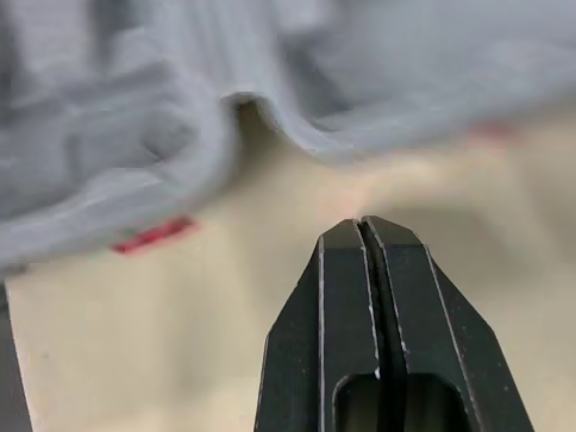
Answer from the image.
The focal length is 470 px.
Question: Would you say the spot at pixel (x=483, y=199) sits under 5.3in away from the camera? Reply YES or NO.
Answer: YES.

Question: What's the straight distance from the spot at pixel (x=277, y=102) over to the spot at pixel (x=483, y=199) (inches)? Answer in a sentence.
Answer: In the real scene, the spot at pixel (x=277, y=102) and the spot at pixel (x=483, y=199) are separated by 2.0in, point to point.

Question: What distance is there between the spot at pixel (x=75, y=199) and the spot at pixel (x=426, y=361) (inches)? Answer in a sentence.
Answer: Taking depth into account, the spot at pixel (x=75, y=199) and the spot at pixel (x=426, y=361) are 3.1in apart.

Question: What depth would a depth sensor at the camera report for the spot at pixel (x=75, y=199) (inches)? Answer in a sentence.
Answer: In camera coordinates, the spot at pixel (x=75, y=199) has a depth of 4.0in.

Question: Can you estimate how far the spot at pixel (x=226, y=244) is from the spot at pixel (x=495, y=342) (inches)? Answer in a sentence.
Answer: The Euclidean distance from the spot at pixel (x=495, y=342) to the spot at pixel (x=226, y=244) measures 2.4in.

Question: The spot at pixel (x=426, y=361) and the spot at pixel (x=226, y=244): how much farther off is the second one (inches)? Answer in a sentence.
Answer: The camera's distance to the spot at pixel (x=226, y=244) is greater than its distance to the spot at pixel (x=426, y=361) by 1.8in.

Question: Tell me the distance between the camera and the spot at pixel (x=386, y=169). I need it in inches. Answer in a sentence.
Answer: The spot at pixel (x=386, y=169) appears at a camera distance of 4.2in.

